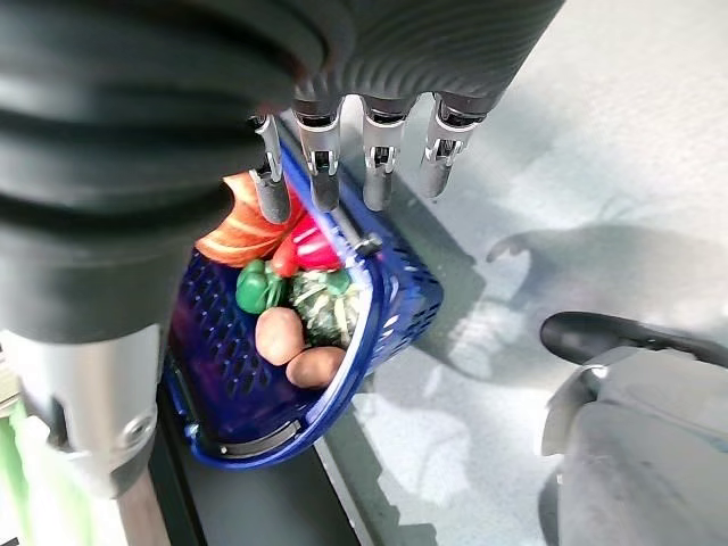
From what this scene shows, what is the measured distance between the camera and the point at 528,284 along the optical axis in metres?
0.59

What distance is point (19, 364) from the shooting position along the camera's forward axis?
5.7cm

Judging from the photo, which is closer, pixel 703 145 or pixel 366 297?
pixel 366 297

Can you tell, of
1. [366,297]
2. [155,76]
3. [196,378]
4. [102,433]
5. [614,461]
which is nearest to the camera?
[155,76]

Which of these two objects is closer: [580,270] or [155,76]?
[155,76]

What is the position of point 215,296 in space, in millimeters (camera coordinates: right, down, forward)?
(-211, 9, 580)

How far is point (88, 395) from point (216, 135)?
0.159 ft

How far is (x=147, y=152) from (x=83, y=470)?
65 millimetres

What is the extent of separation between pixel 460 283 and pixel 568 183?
227 millimetres

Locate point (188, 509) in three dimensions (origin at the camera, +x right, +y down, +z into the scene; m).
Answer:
(-0.166, 0.229, 0.378)

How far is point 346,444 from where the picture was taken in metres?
0.78

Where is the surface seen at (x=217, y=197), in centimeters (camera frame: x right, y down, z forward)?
(-2.2, -1.6, 6.3)

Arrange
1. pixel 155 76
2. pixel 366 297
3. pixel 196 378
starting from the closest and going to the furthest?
1. pixel 155 76
2. pixel 366 297
3. pixel 196 378

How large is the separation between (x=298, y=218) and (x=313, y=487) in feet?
1.52

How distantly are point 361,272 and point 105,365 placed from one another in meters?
0.26

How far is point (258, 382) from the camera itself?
51.6 cm

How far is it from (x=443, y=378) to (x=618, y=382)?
42.5cm

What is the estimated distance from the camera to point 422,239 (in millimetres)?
690

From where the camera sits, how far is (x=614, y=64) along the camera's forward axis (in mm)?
541

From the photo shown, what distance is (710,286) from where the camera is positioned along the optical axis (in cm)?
48.3

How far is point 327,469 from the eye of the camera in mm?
749

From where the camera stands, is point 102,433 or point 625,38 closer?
point 102,433

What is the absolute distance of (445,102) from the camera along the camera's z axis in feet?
0.43
